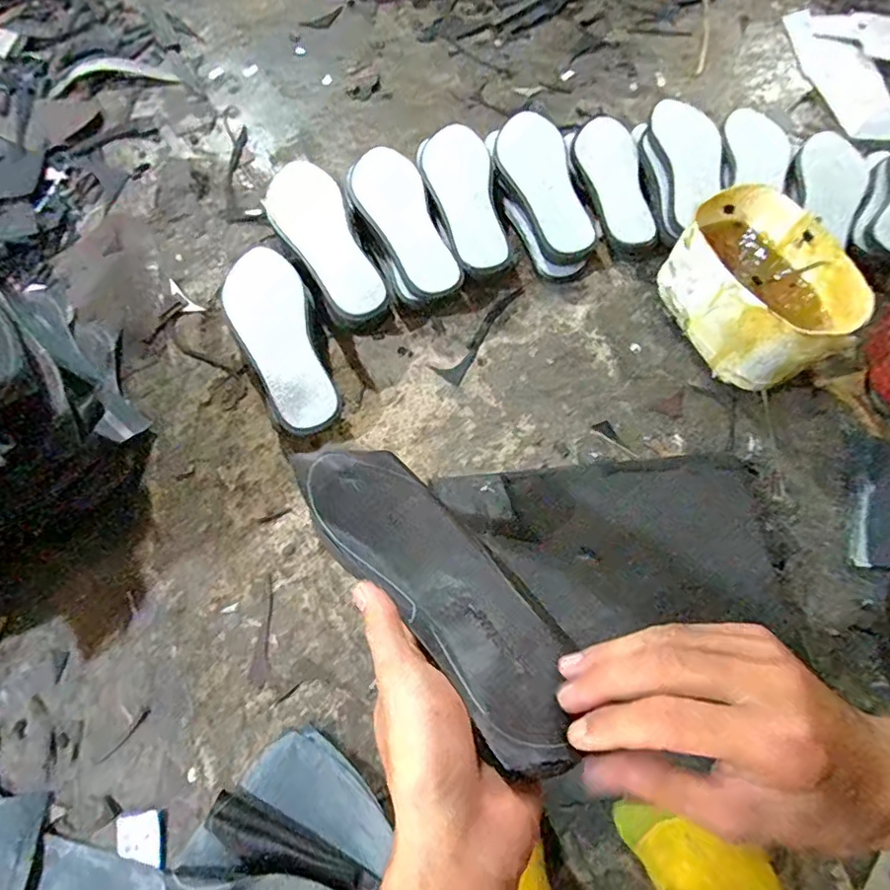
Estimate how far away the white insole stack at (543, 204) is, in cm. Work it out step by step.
Edges: (514, 115), (571, 277)
Actual size ≈ 22.9 cm
Size in the image = √((571 - 514)² + (277 - 115)²) = 172 px
Focal length ≈ 560 px
Distance from the camera = focal length · actual size / size in the image = 560 · 22.9 / 172 = 74.6 cm
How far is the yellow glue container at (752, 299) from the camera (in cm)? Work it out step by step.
Edges: (703, 202), (820, 362)
Actual size ≈ 22.7 cm
Size in the image = √((820 - 703)² + (362 - 202)²) = 198 px
Distance from the camera = focal length · actual size / size in the image = 560 · 22.7 / 198 = 64.2 cm
